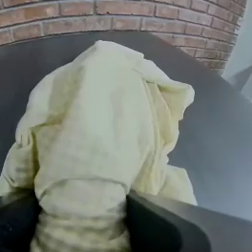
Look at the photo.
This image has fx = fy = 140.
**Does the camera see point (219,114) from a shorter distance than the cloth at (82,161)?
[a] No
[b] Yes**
a

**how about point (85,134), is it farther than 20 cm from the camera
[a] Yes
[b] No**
b

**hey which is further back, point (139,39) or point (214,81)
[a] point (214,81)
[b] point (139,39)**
b

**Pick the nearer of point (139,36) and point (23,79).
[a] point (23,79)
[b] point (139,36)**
a

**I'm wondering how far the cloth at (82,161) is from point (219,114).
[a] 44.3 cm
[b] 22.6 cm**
b

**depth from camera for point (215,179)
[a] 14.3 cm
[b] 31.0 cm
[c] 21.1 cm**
a

